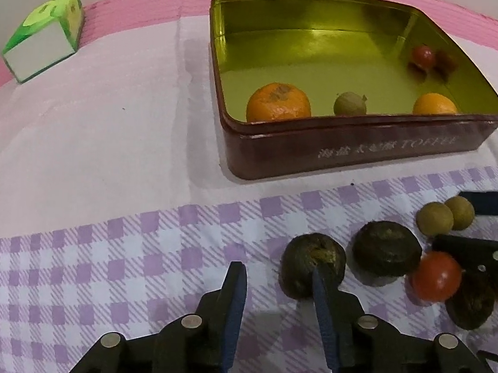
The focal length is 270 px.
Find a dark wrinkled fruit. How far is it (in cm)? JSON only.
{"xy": [309, 250], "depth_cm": 13.4}
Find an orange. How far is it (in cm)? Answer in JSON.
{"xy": [272, 102], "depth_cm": 15.6}
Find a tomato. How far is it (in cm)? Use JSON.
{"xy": [437, 275], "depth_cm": 12.9}
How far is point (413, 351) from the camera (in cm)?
6.6
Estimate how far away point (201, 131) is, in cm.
18.4
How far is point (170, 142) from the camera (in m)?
0.18
